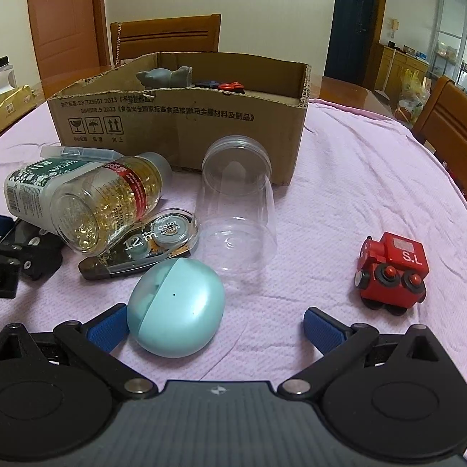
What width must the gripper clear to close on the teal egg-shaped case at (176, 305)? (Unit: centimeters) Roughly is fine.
around 5 centimeters
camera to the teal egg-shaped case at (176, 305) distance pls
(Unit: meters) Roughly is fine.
around 0.12 meters
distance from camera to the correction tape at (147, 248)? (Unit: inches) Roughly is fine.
around 7 inches
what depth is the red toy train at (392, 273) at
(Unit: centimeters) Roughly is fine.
around 14 centimeters
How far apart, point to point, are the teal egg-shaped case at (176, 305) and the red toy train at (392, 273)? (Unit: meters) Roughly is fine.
around 0.13 meters
